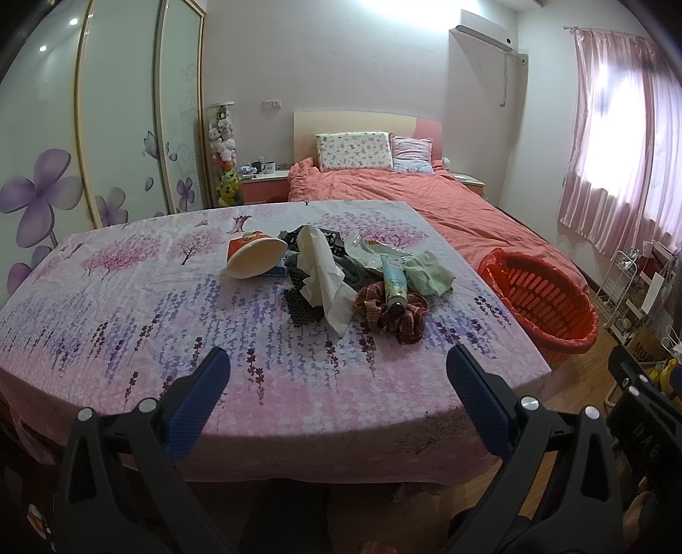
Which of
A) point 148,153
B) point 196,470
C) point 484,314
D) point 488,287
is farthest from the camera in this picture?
point 148,153

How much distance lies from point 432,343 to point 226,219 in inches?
20.05

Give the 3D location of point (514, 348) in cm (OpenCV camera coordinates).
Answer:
(21.8, 8.7, 26.6)

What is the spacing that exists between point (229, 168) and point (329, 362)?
7.500 feet

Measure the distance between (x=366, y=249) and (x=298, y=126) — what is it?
2.127m

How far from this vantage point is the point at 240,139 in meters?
2.044

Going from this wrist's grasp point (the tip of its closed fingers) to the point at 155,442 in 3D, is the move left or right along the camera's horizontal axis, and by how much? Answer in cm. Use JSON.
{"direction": "left", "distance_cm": 5.1}

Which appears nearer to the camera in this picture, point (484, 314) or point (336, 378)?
point (336, 378)

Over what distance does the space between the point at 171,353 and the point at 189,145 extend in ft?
7.010

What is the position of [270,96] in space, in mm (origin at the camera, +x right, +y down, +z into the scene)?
(-624, -1634, 1870)

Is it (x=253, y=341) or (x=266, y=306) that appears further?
(x=266, y=306)

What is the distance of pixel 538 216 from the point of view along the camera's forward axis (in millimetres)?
2288

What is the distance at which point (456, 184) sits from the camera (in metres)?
1.962

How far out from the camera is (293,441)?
0.632ft

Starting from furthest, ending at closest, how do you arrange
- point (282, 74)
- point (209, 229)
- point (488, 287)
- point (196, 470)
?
point (282, 74), point (209, 229), point (488, 287), point (196, 470)

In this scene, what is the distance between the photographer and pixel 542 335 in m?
0.293

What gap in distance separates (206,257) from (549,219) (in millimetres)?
3105

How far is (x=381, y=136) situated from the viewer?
209.2cm

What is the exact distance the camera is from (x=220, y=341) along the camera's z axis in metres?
0.271

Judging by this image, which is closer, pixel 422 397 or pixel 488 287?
pixel 422 397

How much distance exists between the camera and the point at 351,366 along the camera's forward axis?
0.842 feet

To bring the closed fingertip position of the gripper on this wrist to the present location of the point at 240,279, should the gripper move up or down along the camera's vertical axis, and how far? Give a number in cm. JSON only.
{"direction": "up", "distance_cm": 3.4}

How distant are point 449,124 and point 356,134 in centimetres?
109.6

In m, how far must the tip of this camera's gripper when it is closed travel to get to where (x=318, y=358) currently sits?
0.143

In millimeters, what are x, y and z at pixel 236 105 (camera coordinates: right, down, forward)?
(-929, -1560, 1855)

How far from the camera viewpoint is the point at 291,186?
1.721 m

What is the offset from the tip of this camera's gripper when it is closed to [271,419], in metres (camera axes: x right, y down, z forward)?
(-0.060, 0.088, 0.072)
